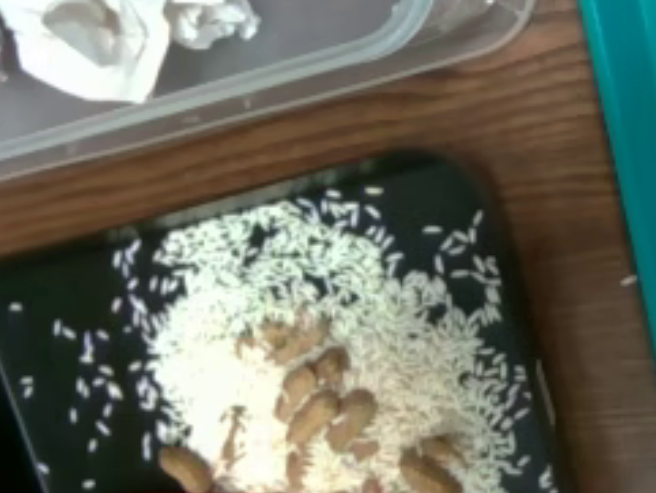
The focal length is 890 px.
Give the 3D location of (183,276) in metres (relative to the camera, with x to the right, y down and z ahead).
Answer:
(-0.056, 0.012, 0.365)

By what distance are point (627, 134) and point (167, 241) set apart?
0.19 meters

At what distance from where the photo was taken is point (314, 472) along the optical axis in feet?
1.12

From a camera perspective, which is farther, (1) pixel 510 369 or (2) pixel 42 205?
(2) pixel 42 205

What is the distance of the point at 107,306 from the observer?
38.6 cm

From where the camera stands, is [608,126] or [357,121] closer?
[608,126]

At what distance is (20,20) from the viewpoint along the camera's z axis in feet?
1.06

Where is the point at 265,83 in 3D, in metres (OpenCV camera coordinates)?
(-0.021, -0.058, 0.323)

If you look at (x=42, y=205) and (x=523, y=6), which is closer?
(x=523, y=6)

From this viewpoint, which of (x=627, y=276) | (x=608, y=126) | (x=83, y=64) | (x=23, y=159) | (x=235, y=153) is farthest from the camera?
(x=23, y=159)

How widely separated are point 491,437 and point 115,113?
0.19 metres

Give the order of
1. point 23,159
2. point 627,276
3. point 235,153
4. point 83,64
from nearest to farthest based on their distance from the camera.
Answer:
point 627,276 < point 83,64 < point 235,153 < point 23,159

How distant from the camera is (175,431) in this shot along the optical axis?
1.256 ft

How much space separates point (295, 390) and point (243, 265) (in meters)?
0.05

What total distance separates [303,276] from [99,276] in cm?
9.7

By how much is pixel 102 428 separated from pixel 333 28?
0.21 meters

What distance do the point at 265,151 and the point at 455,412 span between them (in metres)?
0.12

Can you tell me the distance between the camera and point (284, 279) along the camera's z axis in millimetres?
344

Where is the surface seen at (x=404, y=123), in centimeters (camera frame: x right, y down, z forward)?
(2.8, -4.3, 31.2)

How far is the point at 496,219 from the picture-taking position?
0.30 metres

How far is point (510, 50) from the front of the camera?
289 mm

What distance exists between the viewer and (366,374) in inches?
13.08

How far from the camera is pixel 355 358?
0.33 m
